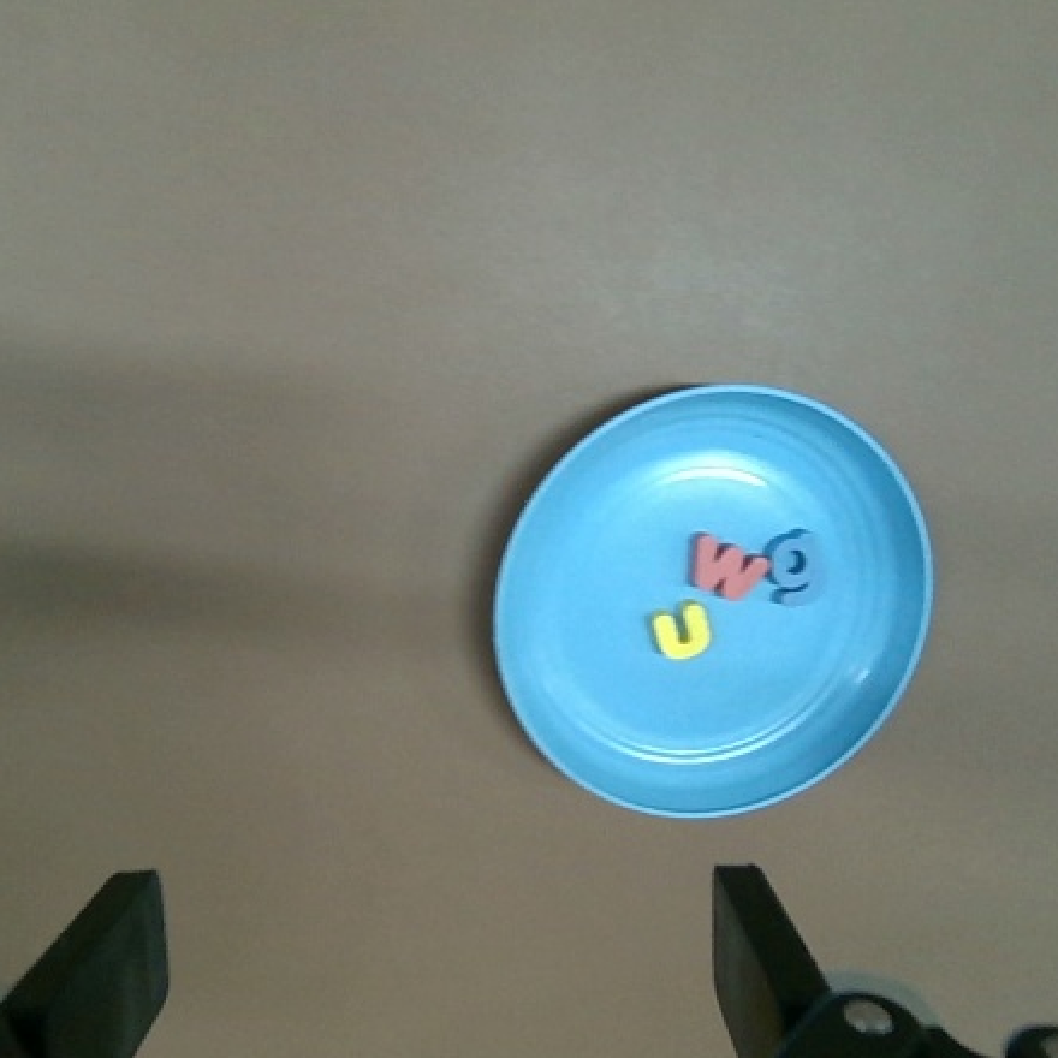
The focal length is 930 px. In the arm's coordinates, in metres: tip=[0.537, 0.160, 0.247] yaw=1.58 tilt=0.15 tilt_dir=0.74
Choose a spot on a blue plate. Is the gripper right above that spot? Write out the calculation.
Blue plate: pixel (715, 604)
Going straight down, the gripper lands at: (415, 553)
Offset right in the picture: about 0.134 m
Offset up in the picture: about -0.028 m
Picture right, in the arm's axes = (cos(yaw), sin(yaw)) = (cos(1.58), sin(1.58)) = (-0.009, 1.000)
Picture up, in the arm's axes = (-sin(yaw), cos(yaw)) = (-1.000, -0.009)
Move = offset right * picture right + offset up * picture up = 0.134 * (-0.009, 1.000) + (-0.028) * (-1.000, -0.009) = (0.027, 0.134) m
Target = tip + move = (0.537, 0.160) + (0.027, 0.134) = (0.564, 0.294) m
Distance to move = sqrt(0.027^2 + 0.134^2) = 0.137 m
Lined up (within 0.02 m)? 0.137 >= 0.02, so no
